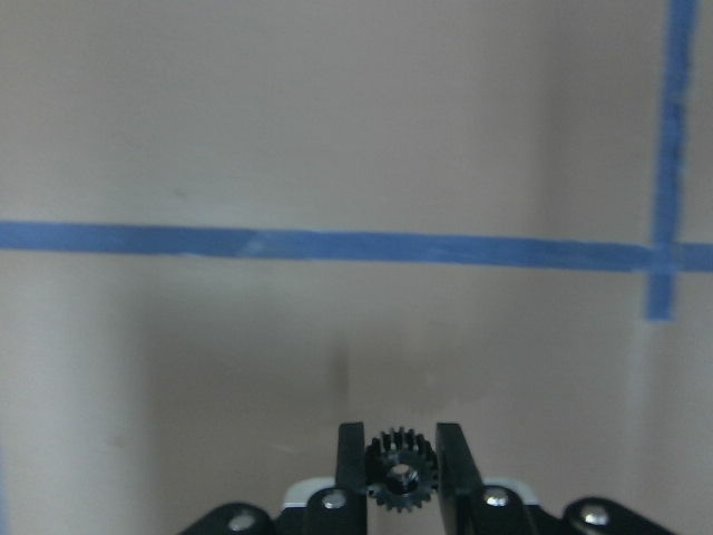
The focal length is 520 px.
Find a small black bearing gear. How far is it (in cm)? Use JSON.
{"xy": [402, 467], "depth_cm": 15.5}
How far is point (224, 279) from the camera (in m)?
0.18
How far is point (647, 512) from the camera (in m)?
0.19
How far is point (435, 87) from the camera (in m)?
0.17
